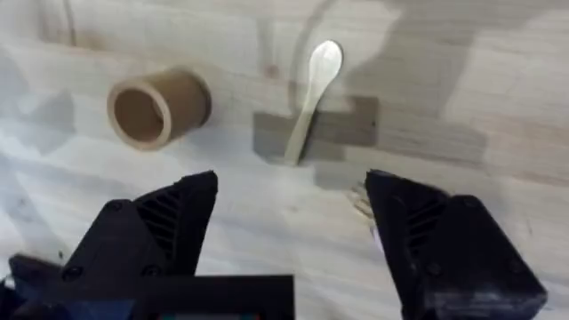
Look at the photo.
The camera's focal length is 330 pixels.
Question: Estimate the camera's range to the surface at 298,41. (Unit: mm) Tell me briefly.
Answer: From where the picture was taken, the surface at 298,41 is about 260 mm away.

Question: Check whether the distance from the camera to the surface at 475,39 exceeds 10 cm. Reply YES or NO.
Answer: YES

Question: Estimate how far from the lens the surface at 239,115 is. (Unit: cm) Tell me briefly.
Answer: The camera is separated from the surface at 239,115 by 29.5 cm.

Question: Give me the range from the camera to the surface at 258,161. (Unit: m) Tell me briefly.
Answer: The range from the camera to the surface at 258,161 is 0.308 m.

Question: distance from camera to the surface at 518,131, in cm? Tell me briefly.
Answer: The surface at 518,131 has a depth from the camera of 24.4 cm.

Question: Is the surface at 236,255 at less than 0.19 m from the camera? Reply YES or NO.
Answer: NO

